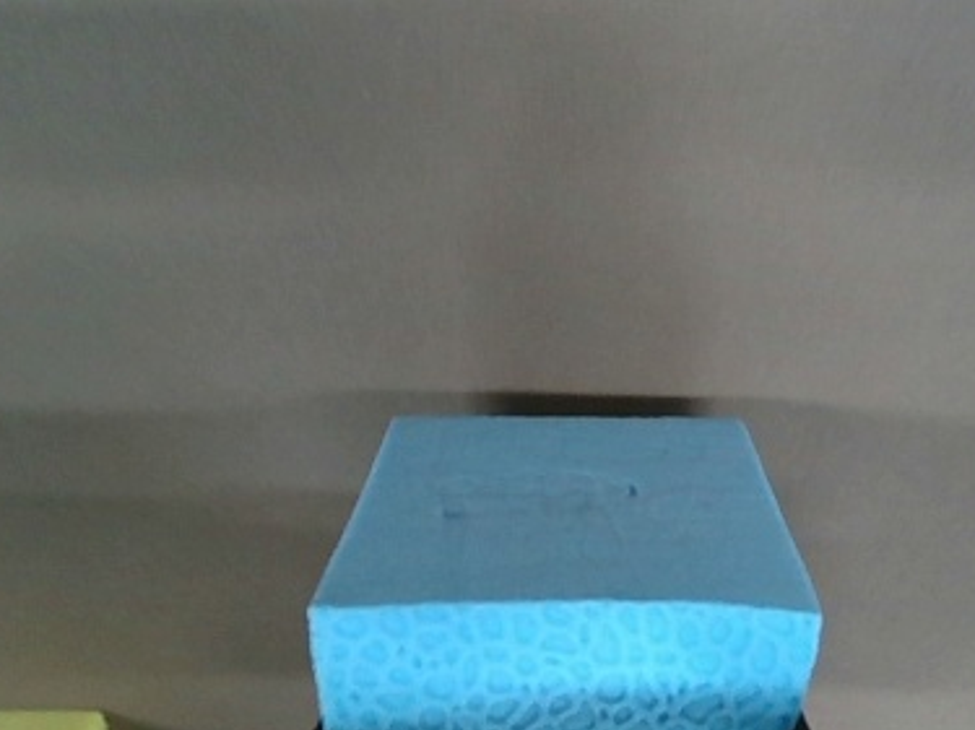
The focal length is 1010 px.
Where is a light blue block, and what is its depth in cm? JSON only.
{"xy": [568, 614], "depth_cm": 11.6}
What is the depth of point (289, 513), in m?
0.199
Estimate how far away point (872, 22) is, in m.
0.162
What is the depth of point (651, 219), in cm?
17.5
